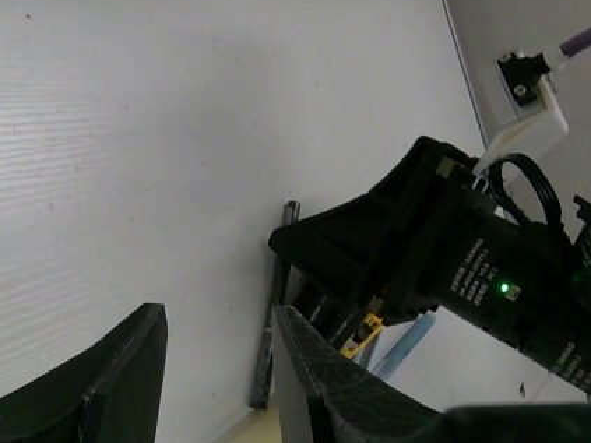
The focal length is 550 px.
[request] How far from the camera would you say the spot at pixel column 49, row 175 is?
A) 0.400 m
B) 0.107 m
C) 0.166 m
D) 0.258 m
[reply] D
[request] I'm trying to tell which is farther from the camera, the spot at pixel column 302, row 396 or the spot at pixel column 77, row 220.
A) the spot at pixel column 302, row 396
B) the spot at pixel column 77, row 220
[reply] B
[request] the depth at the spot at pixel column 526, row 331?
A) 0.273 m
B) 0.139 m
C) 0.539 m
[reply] A
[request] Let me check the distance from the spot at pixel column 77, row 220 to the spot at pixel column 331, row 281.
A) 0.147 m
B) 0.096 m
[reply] A
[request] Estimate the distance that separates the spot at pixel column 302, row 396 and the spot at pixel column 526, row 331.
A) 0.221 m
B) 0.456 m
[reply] A
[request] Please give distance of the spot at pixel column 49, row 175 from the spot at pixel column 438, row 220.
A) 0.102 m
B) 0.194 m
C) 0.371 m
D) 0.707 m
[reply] B
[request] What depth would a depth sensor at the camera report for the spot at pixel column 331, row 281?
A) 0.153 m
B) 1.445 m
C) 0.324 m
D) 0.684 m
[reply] C
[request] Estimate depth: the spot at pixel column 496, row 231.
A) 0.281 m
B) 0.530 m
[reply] A
